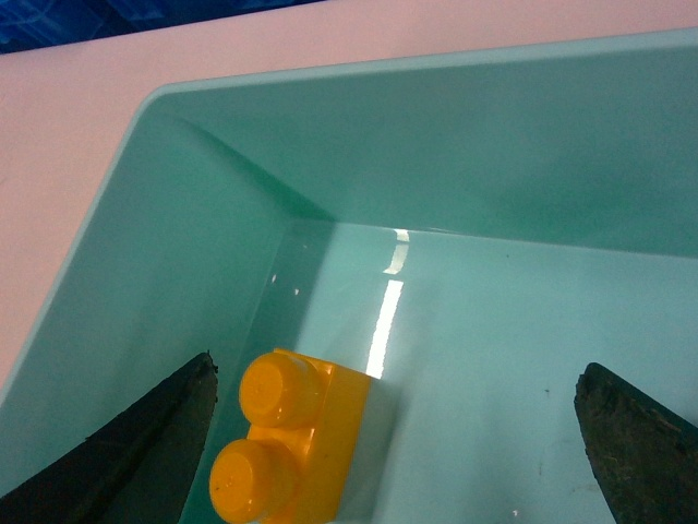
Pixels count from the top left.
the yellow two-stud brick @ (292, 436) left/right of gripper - left
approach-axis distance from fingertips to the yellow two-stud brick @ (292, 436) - 1.3 inches
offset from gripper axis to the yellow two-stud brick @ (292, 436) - left: 1.3 inches, down: 2.5 inches
